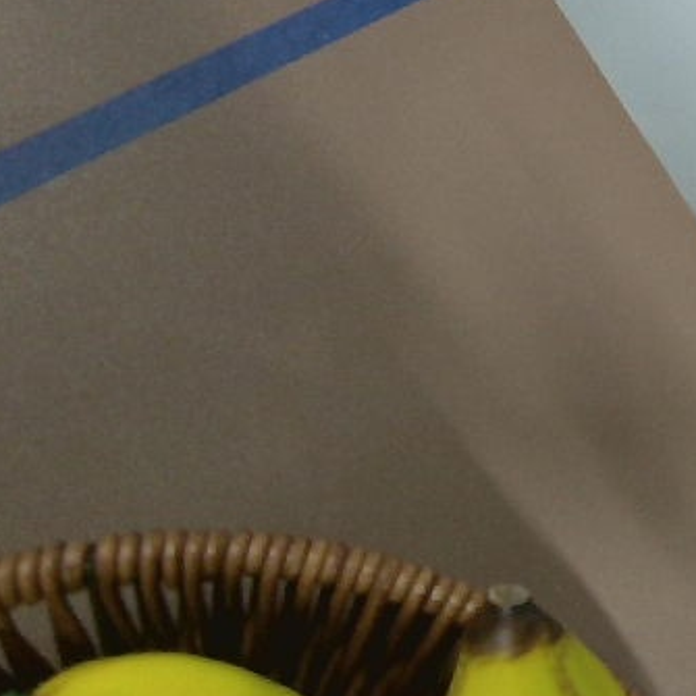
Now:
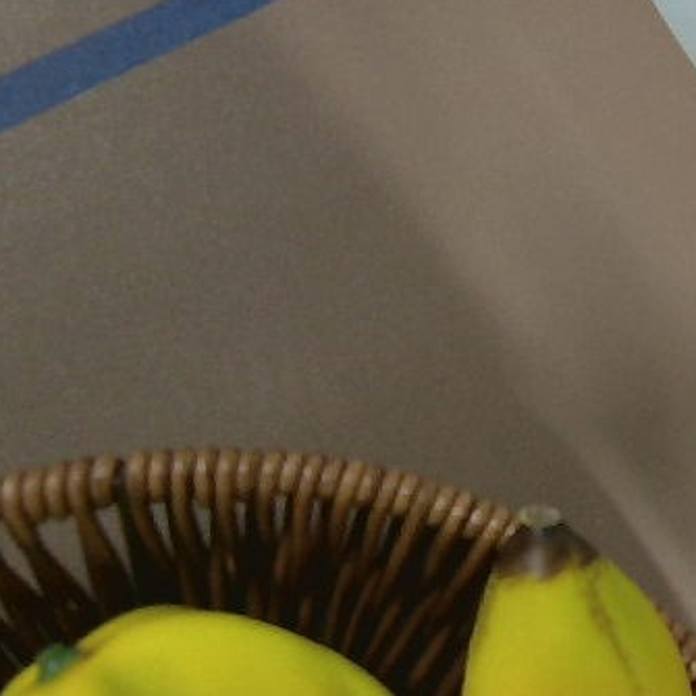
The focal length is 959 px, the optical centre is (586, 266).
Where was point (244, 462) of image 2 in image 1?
[211, 544]
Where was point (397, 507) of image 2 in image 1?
[361, 586]
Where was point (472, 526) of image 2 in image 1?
[434, 602]
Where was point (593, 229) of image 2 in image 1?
[552, 303]
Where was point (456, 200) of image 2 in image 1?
[419, 277]
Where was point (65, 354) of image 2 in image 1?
[34, 435]
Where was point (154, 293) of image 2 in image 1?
[123, 374]
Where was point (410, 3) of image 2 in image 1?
[374, 86]
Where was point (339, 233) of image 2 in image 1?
[305, 311]
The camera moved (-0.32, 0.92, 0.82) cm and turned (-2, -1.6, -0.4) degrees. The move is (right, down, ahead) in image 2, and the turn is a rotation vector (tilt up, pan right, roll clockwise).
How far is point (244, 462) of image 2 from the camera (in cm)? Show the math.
Match in image 1: (211, 544)
Lens distortion: small
Without the rotation = (211, 544) rotated by (2, 1.6, 0.4) degrees = (243, 503)
Disparity in y = 503 − 462 = 41 px
Pixels from centre = 503 − 266 = 237 px
Depth = (focal length × move down − pixels from centre × move ahead) ÷ disparity = (959 × 0.92 − 237 × 0.82) ÷ 41 = (882.28 − 194.34) ÷ 41 = 687.94 ÷ 41 = 16.8 cm
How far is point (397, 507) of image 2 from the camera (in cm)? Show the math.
Match in image 1: (361, 586)
Lens distortion: small
Without the rotation = (361, 586) rotated by (2, 1.6, 0.4) degrees = (389, 546)
Disparity in y = 546 − 507 = 39 px
Pixels from centre = 546 − 266 = 280 px
Depth = (focal length × move down − pixels from centre × move ahead) ÷ disparity = (959 × 0.92 − 280 × 0.82) ÷ 39 = (882.28 − 229.6) ÷ 39 = 652.68 ÷ 39 = 16.7 cm
